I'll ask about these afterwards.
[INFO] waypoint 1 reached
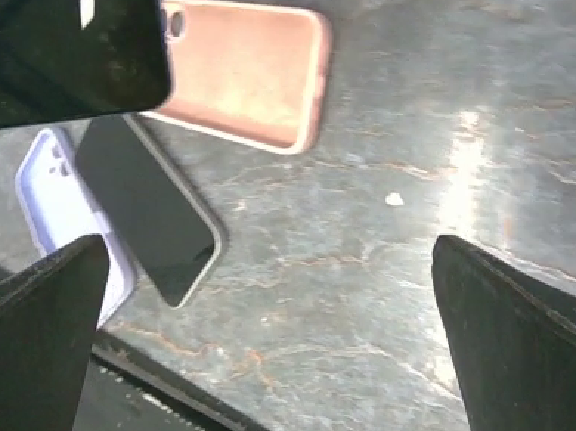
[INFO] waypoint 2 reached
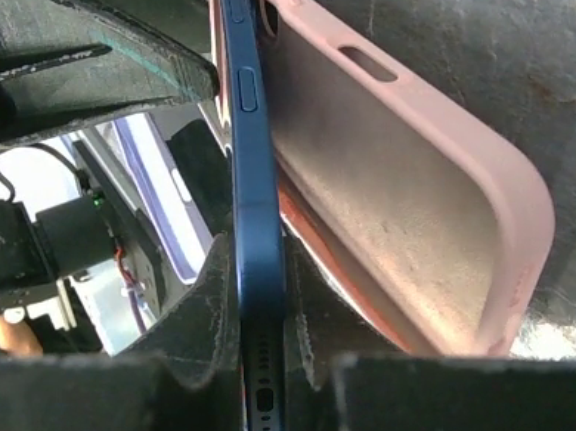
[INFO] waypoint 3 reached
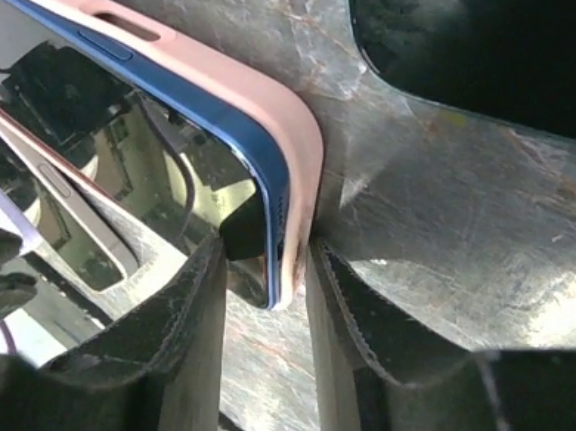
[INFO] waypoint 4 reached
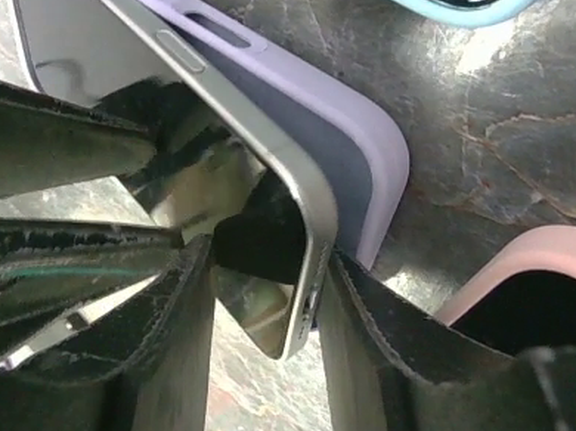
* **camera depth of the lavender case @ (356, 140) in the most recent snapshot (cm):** 11
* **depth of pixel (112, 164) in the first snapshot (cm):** 40
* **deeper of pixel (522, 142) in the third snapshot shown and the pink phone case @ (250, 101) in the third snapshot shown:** pink phone case @ (250, 101) in the third snapshot shown
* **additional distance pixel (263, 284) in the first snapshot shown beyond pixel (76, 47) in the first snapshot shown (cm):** 15
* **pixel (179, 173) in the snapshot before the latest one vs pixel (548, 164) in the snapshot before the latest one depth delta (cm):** 5
